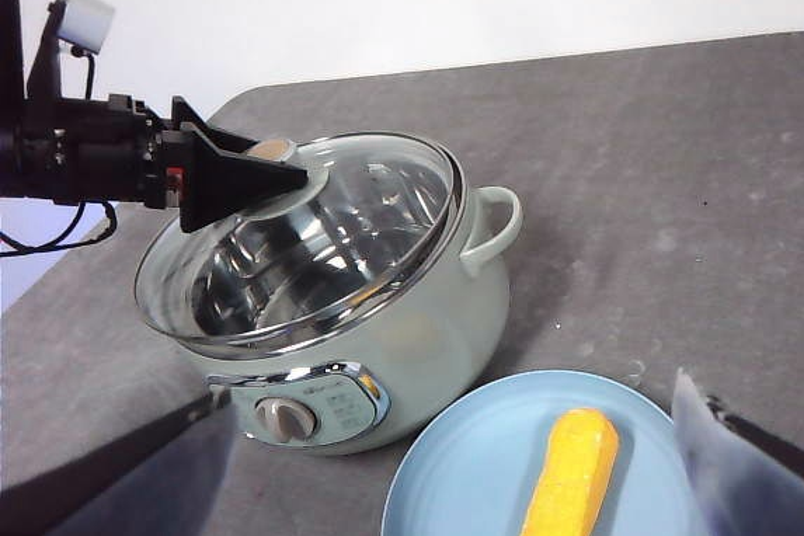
The estimated depth of the stubby yellow cob from the camera is 363 mm.
The horizontal offset in the image from the tool tip to the stubby yellow cob is 63 mm right.
The forward offset of the blue plate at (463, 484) from the gripper's fingertips along the gripper's pointing direction is 233 mm.
Aiming the tool tip at the blue plate without moving forward requires 3 mm right and 209 mm down.
